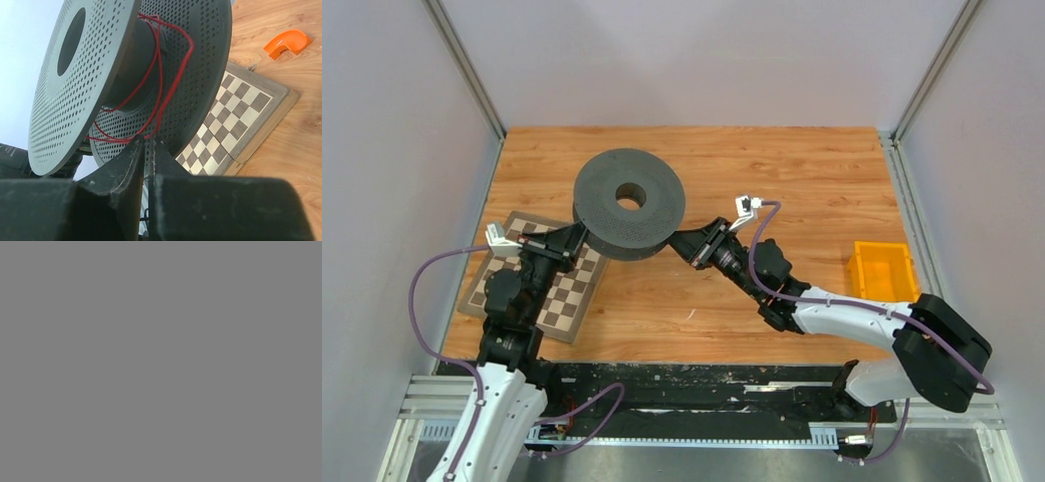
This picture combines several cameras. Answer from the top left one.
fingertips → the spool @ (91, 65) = 0.059 m
